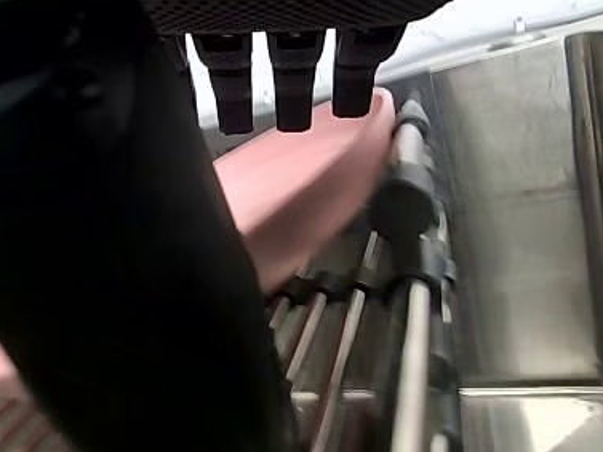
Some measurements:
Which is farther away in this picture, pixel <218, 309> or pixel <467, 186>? Pixel <467, 186>.
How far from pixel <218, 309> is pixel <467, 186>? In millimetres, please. ~209 millimetres.
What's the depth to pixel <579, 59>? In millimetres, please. ~213 millimetres.
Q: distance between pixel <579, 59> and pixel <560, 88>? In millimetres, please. ~14 millimetres.
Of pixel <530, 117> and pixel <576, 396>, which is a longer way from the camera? Pixel <576, 396>.
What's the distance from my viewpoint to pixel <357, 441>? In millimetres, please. ~99 millimetres.
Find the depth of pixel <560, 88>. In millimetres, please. ~222 millimetres.
